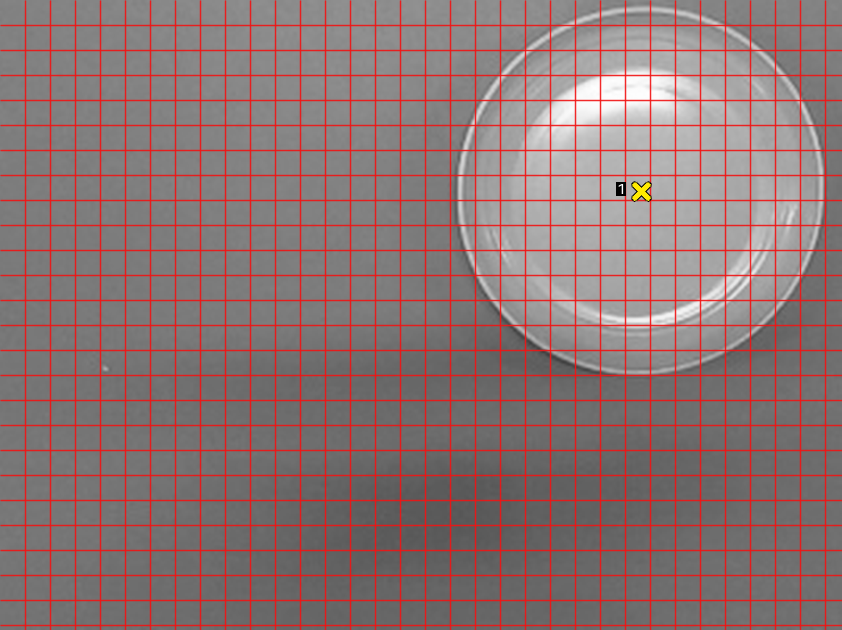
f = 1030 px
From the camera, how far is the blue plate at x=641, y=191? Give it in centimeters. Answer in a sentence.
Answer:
From the look of it, the blue plate at x=641, y=191 is 56.5 cm from the camera.
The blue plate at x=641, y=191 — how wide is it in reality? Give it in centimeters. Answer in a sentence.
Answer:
The true width of the blue plate at x=641, y=191 is 19.8 cm.
